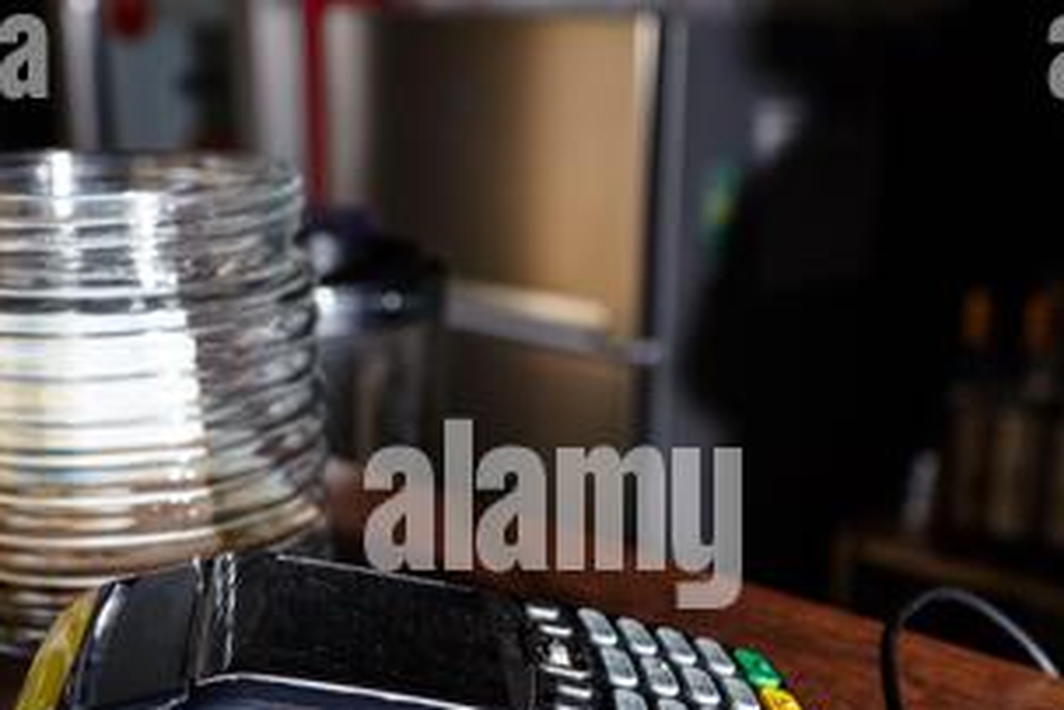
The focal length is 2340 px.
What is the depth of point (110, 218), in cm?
55.9
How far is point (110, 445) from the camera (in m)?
0.566
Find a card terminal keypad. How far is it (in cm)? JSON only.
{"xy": [670, 690], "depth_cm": 50.3}
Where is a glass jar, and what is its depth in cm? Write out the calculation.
Location: (99, 372)
Edge pixels: (8, 648), (169, 155)
Size in the image = sqrt((169 - 8)^2 + (648 - 155)^2) = 519 px
Physical size: about 12.7 cm
Distance = focal length * physical size / size in the image = 2340 * 12.7 / 519 = 57.3 cm
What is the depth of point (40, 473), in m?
0.566
